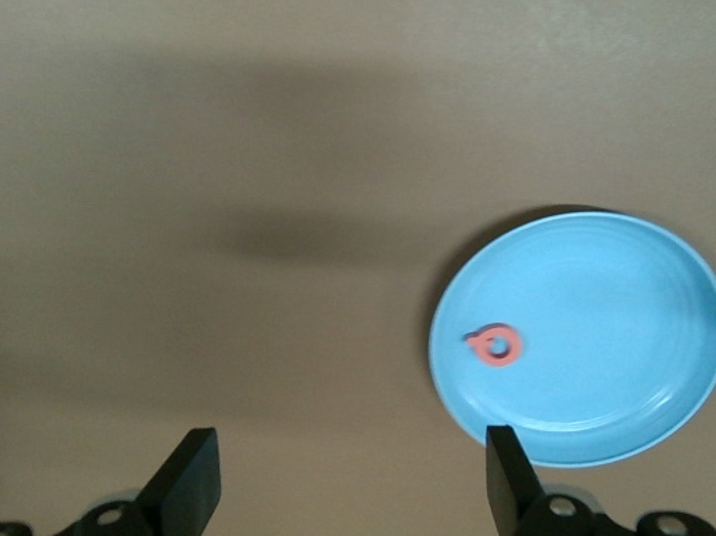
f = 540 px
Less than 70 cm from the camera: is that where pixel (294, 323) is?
Yes.
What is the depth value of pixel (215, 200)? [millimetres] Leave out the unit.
374
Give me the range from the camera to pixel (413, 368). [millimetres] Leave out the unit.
404
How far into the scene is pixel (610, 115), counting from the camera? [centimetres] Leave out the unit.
32.1
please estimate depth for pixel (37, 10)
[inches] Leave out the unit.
13.5
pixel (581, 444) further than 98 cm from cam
No.
